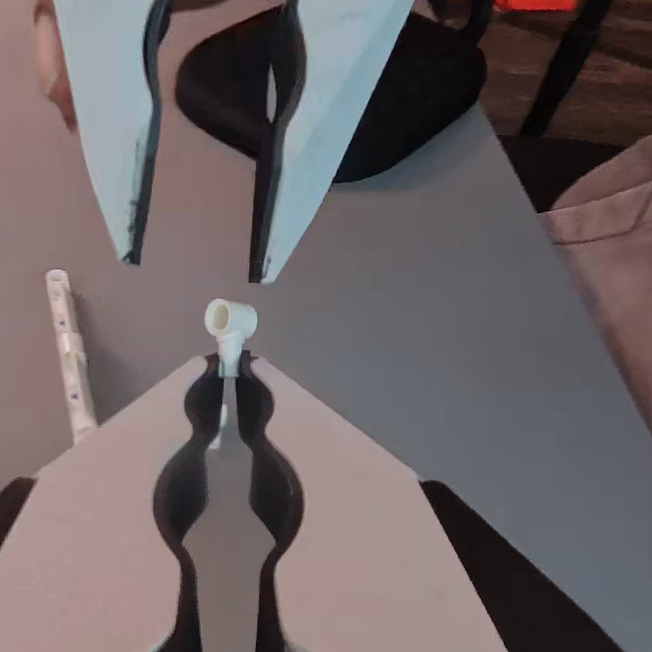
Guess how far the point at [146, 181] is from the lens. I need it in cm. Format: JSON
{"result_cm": 12.1}
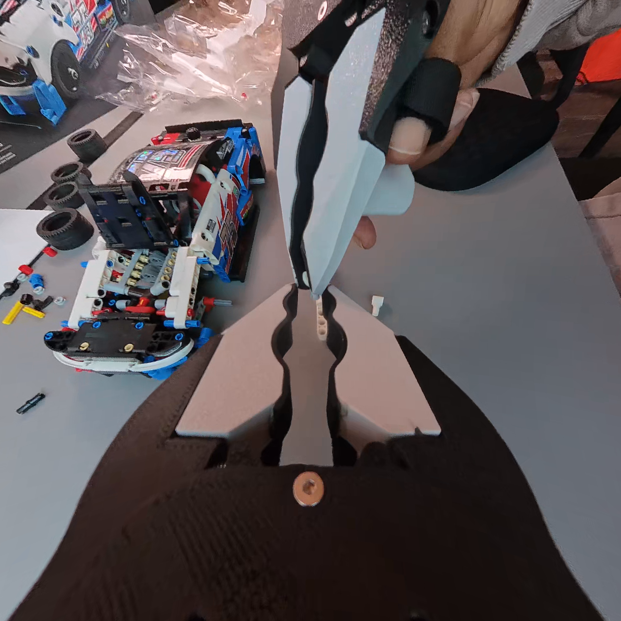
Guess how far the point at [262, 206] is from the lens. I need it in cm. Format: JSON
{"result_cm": 28.2}
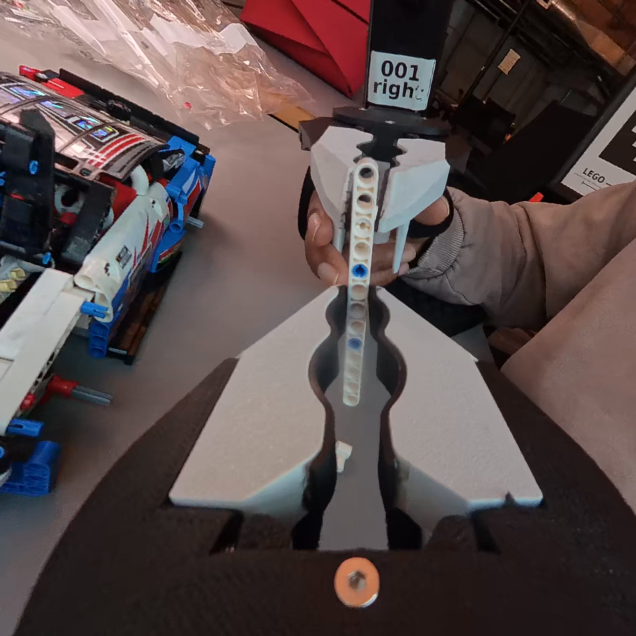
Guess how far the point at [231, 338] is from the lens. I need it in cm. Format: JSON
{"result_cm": 23.7}
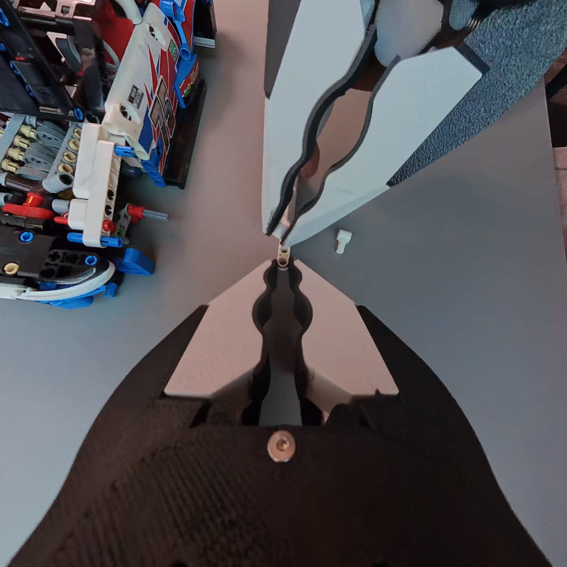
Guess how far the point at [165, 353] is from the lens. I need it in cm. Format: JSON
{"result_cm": 7.5}
